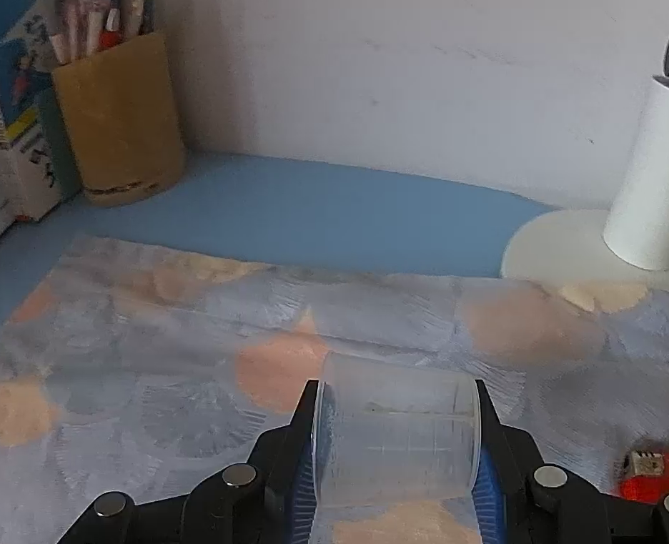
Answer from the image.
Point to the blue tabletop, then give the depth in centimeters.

(326, 204), 30.4 cm

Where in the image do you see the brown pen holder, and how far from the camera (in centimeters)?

(122, 129), 29.8 cm

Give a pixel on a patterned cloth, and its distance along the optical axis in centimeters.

(126, 375), 19.0 cm

